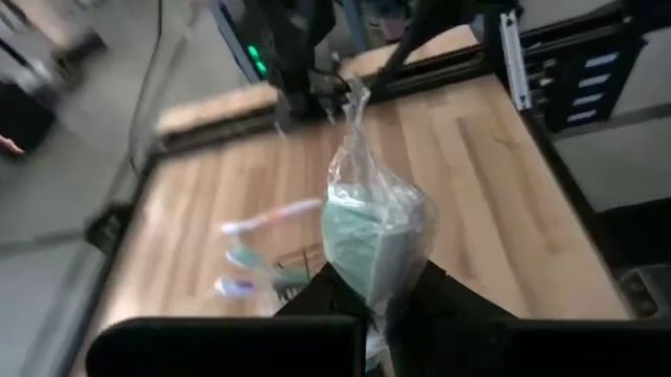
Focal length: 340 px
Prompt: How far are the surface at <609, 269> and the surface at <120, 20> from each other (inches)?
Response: It comes to 216.0 in.

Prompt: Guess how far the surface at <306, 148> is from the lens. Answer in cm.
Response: About 64.2 cm from the camera.

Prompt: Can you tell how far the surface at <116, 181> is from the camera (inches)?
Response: 91.7 in from the camera.

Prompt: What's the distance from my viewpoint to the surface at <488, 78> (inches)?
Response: Roughly 24.0 in.

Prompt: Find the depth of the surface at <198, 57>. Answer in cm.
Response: It's about 310.5 cm away.

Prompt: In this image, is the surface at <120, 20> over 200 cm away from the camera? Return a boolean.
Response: True

